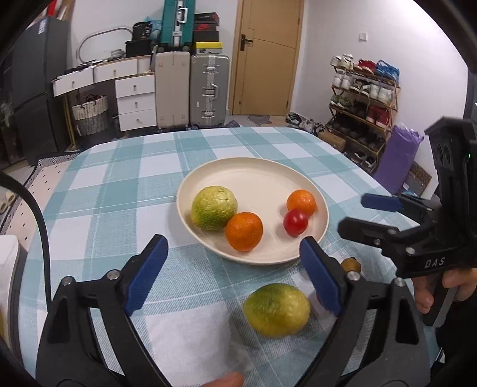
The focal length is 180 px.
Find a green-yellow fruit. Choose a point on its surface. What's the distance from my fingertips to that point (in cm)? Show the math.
Where the fingertips would meet: pixel (233, 234), depth: about 13.1 cm
Green-yellow fruit: pixel (214, 207), depth: about 18.1 cm
Forward = object depth - fingertip depth = 18.1 - 13.1 = 5.0 cm
Right of the fingertips: about -1.9 cm
Down from the fingertips: about -1.3 cm
Straight-line distance = sqrt(forward^2 + right^2 + down^2) = sqrt(5.0^2 + (-1.9)^2 + (-1.3)^2) = 5.5 cm
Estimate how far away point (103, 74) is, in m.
0.97
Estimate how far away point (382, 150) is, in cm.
117.5
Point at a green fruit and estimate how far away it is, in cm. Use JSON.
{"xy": [277, 309], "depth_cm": 10.3}
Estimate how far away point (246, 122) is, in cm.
198.8
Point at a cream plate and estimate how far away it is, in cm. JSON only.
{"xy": [256, 170], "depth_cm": 30.5}
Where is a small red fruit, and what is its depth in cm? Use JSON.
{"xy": [295, 222], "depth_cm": 19.5}
